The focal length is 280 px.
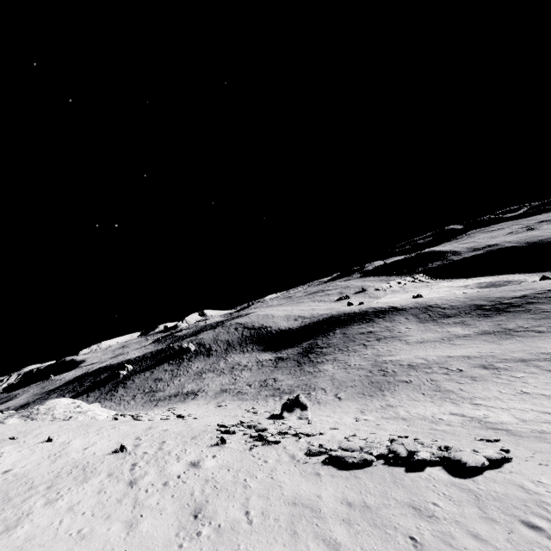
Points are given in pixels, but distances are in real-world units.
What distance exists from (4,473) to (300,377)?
128 ft

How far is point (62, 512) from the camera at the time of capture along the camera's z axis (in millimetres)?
12180

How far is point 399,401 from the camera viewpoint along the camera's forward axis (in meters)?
28.3

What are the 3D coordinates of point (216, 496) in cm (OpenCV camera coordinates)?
(-269, 1008, 1258)

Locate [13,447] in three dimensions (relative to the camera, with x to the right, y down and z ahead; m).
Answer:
(-19.60, 12.84, 20.59)

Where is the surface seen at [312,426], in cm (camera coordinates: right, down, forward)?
(309, 1245, 2270)

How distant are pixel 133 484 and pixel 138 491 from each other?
2.89ft

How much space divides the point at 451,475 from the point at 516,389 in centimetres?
1801

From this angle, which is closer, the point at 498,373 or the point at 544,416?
the point at 544,416

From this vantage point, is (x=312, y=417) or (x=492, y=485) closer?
(x=492, y=485)

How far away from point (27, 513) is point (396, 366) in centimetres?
3847

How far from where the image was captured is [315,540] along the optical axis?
9.49 metres

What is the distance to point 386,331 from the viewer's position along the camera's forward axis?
60.9 m

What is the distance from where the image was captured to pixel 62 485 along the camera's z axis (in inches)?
571

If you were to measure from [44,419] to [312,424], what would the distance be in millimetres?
28069

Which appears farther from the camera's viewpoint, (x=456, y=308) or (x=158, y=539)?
(x=456, y=308)

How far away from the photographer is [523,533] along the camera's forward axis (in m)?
8.88

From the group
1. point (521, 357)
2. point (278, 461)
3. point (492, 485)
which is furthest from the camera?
point (521, 357)

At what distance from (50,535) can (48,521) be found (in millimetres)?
1191

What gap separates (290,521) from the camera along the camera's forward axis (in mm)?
10508

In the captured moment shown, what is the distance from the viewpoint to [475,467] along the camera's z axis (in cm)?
1234

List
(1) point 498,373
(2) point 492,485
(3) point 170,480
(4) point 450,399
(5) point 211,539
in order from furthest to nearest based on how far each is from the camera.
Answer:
(1) point 498,373 > (4) point 450,399 > (3) point 170,480 > (2) point 492,485 > (5) point 211,539

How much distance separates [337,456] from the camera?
14828mm
